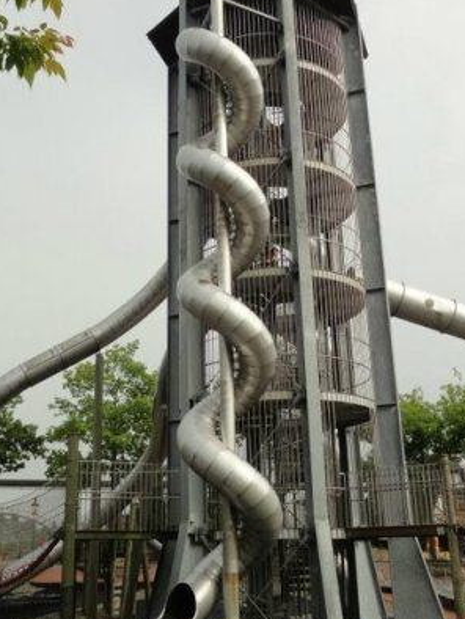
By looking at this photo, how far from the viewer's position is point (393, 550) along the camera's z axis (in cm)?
1554

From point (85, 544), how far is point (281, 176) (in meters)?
10.3

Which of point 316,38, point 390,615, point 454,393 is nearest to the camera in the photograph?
point 316,38

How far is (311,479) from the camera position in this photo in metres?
14.1

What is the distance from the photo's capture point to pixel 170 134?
65.4 feet

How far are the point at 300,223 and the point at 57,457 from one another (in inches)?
1034

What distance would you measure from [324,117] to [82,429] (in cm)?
2445

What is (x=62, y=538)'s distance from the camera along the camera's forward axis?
14.0 metres

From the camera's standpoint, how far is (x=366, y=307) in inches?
684

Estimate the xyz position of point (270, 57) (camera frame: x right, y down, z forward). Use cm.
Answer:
(90, -595, 1810)

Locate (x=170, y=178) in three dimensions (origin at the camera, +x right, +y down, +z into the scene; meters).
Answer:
(-1.59, -3.36, 19.46)

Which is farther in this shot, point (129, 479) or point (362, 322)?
point (129, 479)

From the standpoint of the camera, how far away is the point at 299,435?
1566 cm

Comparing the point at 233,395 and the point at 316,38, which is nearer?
the point at 233,395

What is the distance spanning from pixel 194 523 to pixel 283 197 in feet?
24.4

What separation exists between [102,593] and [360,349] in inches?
593

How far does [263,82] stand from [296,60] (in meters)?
1.38

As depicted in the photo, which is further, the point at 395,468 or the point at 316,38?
the point at 316,38

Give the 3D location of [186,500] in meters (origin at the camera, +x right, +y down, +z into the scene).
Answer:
(-0.94, 3.85, 15.36)

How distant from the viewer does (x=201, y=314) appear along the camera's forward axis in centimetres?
1372

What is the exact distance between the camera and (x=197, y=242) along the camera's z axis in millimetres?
16799

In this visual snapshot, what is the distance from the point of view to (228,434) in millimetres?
13578

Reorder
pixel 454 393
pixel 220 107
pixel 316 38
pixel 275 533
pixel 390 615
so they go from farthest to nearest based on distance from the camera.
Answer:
pixel 454 393 → pixel 390 615 → pixel 316 38 → pixel 220 107 → pixel 275 533
